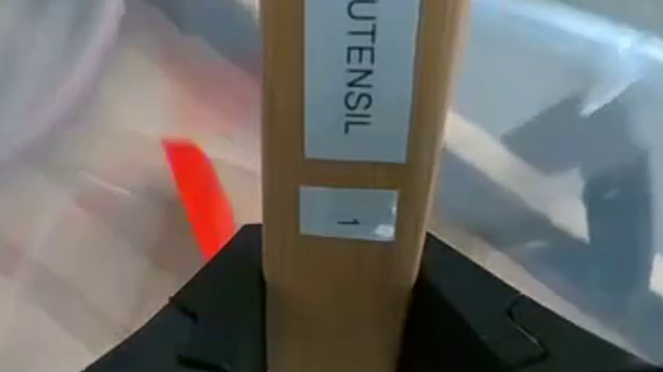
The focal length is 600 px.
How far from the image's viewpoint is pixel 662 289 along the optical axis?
0.248 meters

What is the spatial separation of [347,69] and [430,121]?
0.011m

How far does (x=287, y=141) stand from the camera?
7.1 centimetres

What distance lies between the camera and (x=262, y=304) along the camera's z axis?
0.080 metres

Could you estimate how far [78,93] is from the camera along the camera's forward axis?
0.267 m

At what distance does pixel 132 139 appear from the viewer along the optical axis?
268 millimetres

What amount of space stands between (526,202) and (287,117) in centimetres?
21.2

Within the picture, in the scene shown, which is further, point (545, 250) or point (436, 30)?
point (545, 250)

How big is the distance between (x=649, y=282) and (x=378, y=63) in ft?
0.736

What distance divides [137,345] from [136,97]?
228 millimetres

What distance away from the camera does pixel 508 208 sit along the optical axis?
0.267 meters

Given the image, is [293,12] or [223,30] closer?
[293,12]

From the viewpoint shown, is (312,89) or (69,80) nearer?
(312,89)

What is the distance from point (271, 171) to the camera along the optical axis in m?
0.074

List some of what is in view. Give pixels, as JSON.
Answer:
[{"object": "red-headed utensil", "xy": [199, 200]}]

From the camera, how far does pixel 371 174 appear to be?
0.073 metres

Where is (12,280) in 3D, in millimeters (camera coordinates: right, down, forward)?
(-139, 41, 251)

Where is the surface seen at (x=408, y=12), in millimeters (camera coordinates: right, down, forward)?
(8, -18, 62)
